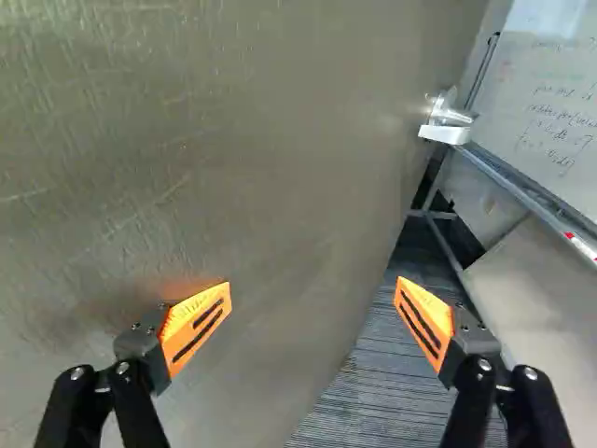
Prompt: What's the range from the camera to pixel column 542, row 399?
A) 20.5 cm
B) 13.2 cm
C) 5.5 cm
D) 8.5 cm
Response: D

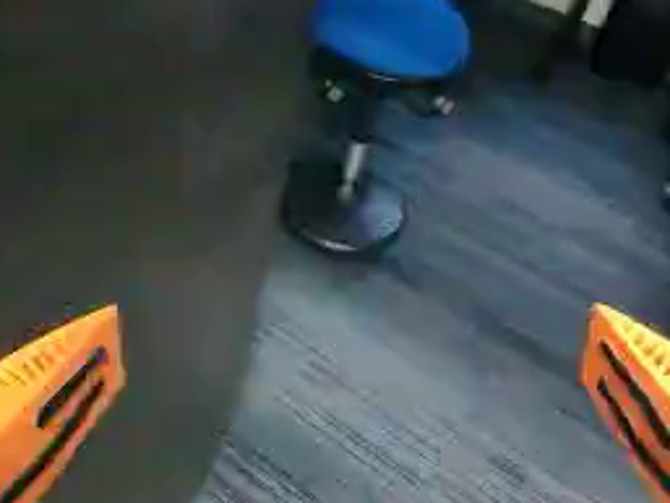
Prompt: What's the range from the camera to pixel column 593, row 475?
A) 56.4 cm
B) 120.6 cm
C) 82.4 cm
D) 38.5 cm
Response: B

